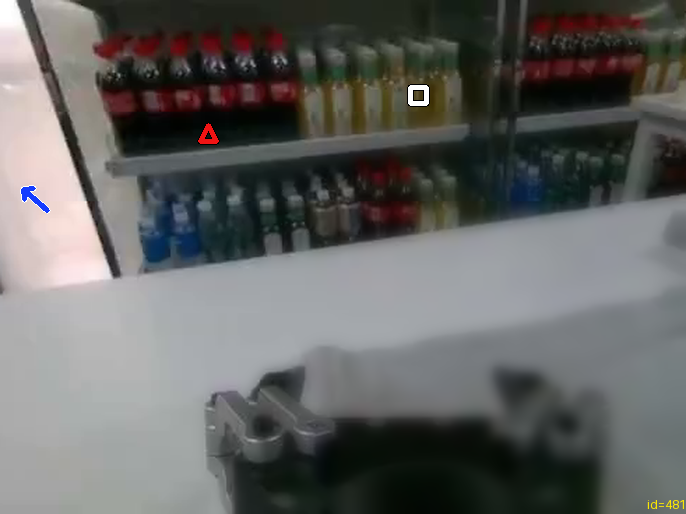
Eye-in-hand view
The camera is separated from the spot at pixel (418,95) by 117.4 cm.
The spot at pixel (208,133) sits 112.8 cm from the camera.
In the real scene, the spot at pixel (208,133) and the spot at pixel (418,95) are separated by 52.8 cm, point to point.
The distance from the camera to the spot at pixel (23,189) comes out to 167.6 cm.
